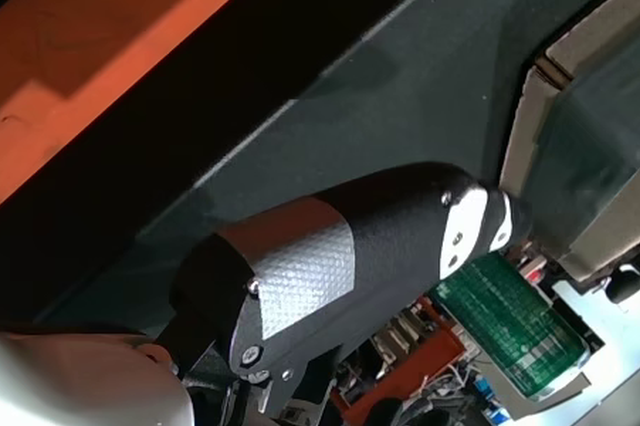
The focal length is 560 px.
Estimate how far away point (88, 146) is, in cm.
17.2
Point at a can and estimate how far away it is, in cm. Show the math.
Position in the image: (521, 330)
Opposite edges: (483, 349), (541, 294)
Size in the image = sqrt((541 - 483)^2 + (349 - 294)^2) = 80 px
Real size: about 5.1 cm
Depth = focal length * real size / size in the image = 560 * 5.1 / 80 = 35.7 cm
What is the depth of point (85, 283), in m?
0.164
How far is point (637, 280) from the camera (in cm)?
359.3
